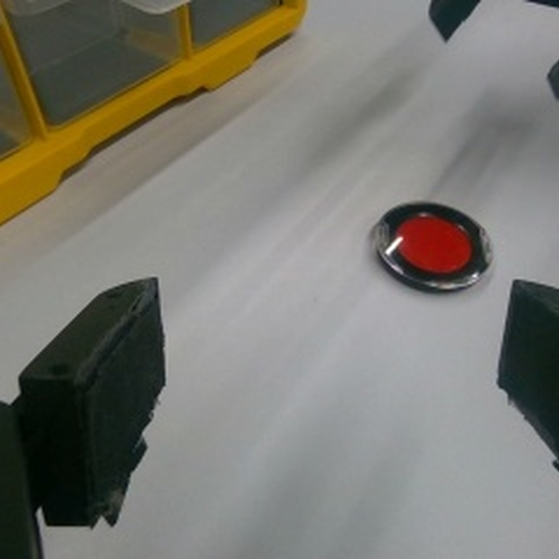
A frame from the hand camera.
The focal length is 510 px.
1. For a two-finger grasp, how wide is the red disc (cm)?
The red disc: about 3.9 cm.
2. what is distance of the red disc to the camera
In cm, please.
Looks like 27.2 cm.
